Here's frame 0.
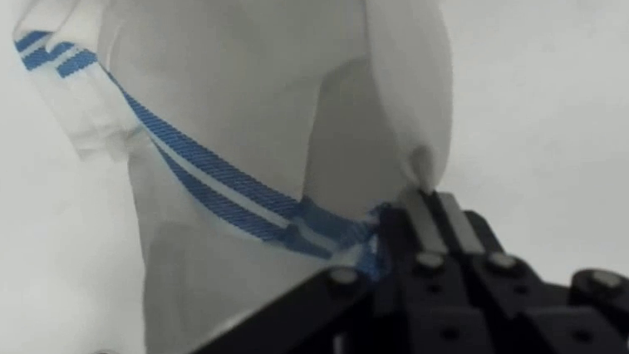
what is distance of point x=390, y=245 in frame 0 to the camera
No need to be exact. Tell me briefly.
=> Roughly 16 cm.
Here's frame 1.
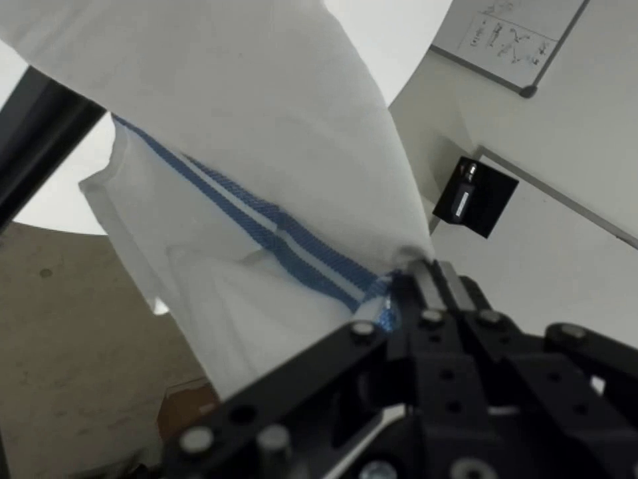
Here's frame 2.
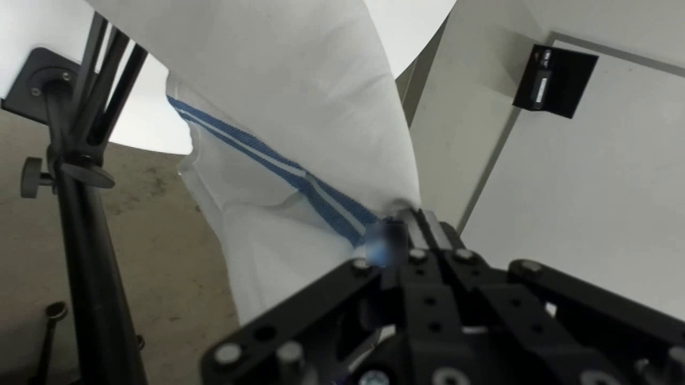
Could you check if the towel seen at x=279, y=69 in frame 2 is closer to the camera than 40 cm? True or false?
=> true
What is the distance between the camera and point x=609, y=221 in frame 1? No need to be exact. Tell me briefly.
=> Roughly 123 cm from the viewpoint.
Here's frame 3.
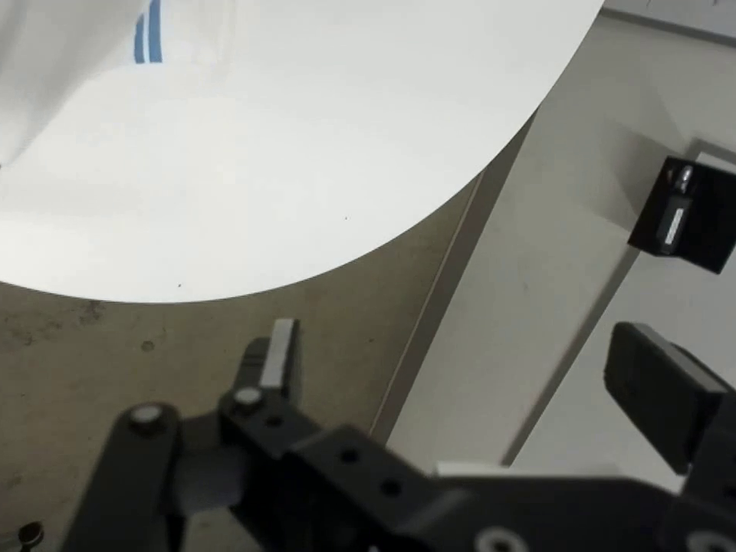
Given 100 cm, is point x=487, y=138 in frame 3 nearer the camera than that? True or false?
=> true
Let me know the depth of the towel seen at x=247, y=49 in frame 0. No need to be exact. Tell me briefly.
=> About 34 cm.
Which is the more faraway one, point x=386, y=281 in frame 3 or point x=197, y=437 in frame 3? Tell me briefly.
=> Point x=386, y=281 in frame 3, by depth.
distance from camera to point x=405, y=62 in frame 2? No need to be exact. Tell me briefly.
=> About 75 cm.
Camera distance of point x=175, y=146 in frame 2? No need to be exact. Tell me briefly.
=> Its depth is about 60 cm.
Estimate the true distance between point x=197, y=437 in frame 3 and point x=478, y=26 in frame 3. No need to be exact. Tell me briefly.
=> It's about 59 cm.
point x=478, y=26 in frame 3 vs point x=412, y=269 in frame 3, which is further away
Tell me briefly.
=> Point x=412, y=269 in frame 3, I'd say.
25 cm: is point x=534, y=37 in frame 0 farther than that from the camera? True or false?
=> true
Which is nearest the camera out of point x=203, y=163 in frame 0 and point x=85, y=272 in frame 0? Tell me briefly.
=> Point x=203, y=163 in frame 0 sits closer.
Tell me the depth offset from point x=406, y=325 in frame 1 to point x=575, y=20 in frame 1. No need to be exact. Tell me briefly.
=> About 120 cm further away.
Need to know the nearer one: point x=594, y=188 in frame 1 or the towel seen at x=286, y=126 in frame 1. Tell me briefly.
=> I'd say the towel seen at x=286, y=126 in frame 1.
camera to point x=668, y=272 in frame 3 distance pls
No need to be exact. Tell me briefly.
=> I'd estimate 123 cm.
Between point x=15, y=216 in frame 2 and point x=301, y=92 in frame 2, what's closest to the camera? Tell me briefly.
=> Point x=301, y=92 in frame 2, by the look of it.
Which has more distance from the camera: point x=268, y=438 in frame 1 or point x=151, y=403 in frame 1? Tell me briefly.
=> Point x=151, y=403 in frame 1, I'd say.
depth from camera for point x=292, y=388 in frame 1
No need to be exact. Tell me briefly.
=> The camera is 10 cm from point x=292, y=388 in frame 1.
